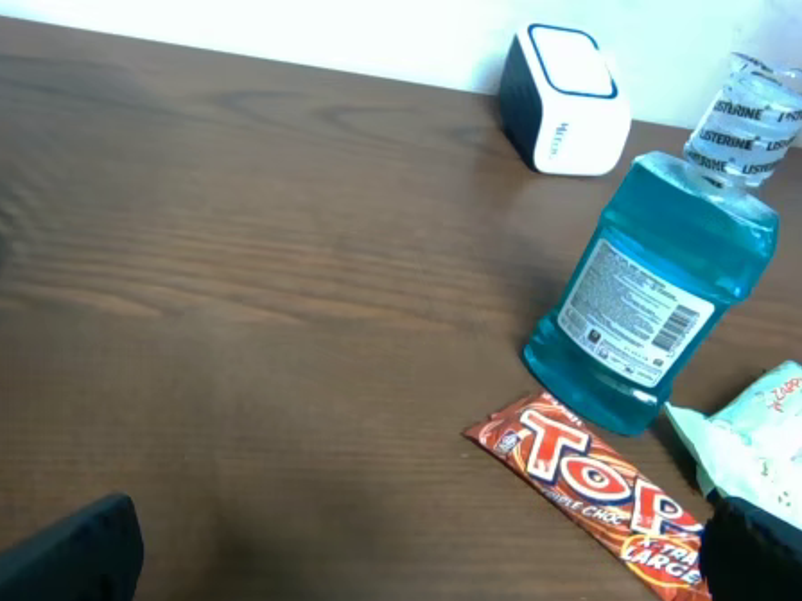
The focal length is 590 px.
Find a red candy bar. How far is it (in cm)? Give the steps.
Location: (531, 436)
Edges: (595, 537), (645, 479)
Span in pixels = sqrt((645 - 595)**2 + (537 - 479)**2) = 77 px
Actual span ~ 3.5 cm
Distance from the camera = focal length * actual span / span in pixels = 590 * 3.5 / 77 = 26.8 cm
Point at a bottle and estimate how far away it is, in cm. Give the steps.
Location: (684, 243)
Edges: (615, 195), (755, 282)
Span in pixels = sqrt((755 - 615)**2 + (282 - 195)**2) = 165 px
Actual span ~ 6.7 cm
Distance from the camera = focal length * actual span / span in pixels = 590 * 6.7 / 165 = 24.0 cm
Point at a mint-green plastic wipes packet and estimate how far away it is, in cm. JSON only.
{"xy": [786, 454], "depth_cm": 28.8}
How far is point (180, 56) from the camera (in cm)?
50.9
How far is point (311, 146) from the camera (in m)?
0.45
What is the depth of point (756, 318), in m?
0.42
